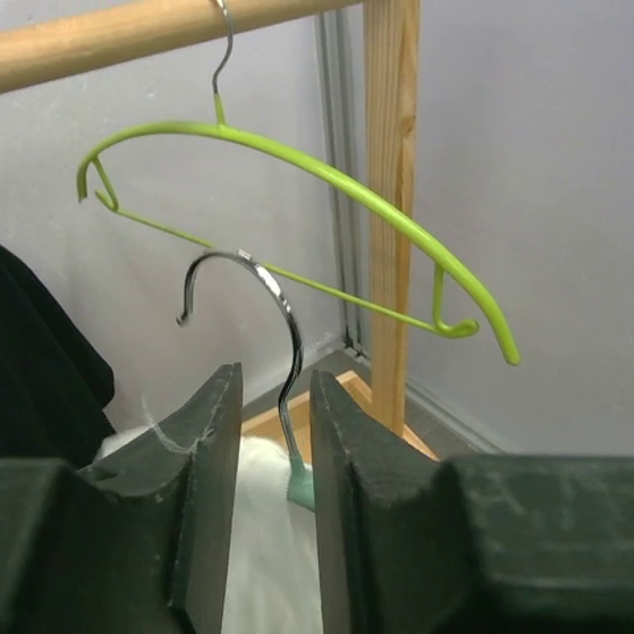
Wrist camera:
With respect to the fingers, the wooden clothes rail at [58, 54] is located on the left.
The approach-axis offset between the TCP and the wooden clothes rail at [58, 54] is 19.6 cm.
